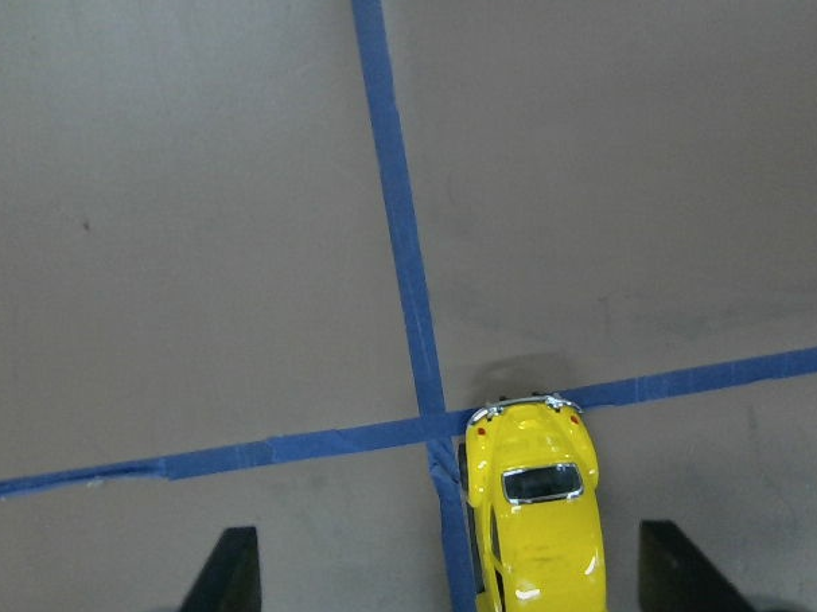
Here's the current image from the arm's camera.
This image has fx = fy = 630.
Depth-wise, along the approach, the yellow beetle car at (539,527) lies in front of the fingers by 4.7 centimeters.
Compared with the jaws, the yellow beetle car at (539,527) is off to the right.
